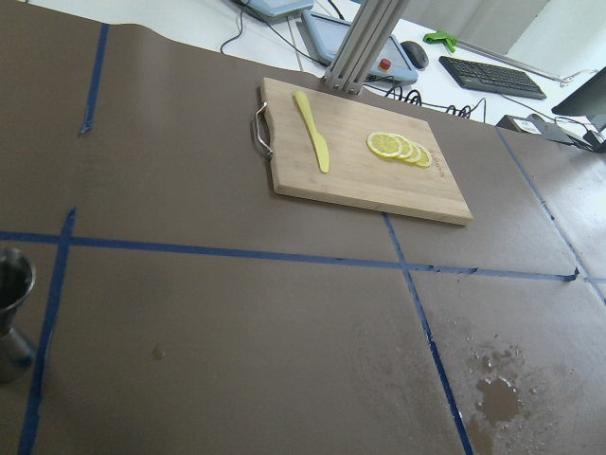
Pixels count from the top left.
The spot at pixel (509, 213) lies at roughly 0.78 meters from the camera.
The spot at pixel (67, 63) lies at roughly 0.57 meters from the camera.
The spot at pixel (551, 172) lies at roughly 0.95 meters from the camera.
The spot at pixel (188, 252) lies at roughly 0.47 meters from the camera.
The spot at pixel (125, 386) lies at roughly 0.37 meters from the camera.
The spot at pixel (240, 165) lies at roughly 0.58 meters from the camera.
